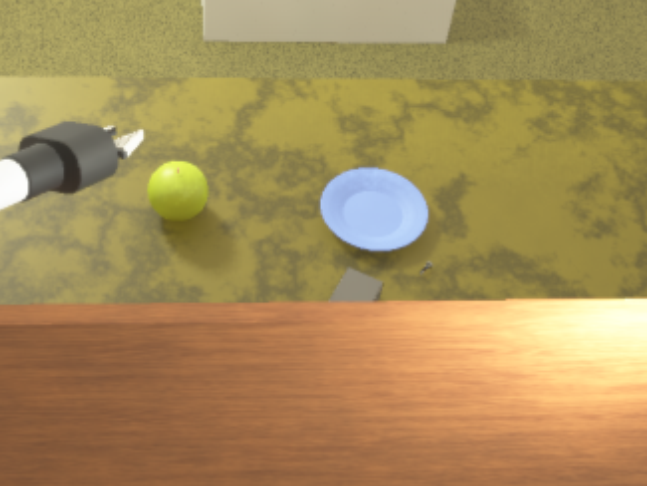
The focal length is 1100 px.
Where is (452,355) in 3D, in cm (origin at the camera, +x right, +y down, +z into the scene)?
(11.3, 9.8, 98.3)

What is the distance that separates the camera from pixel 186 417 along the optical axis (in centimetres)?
103.0

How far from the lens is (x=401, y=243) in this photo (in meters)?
1.542

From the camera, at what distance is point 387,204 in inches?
63.04

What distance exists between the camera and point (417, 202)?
5.236 ft

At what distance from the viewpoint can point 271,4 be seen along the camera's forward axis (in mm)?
2780

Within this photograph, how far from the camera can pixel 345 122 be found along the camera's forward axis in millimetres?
1703

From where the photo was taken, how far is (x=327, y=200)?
5.185ft

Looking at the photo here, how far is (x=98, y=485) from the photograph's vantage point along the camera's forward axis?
1.122 meters

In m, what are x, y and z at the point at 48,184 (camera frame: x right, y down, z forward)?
(-0.279, -0.059, 1.105)
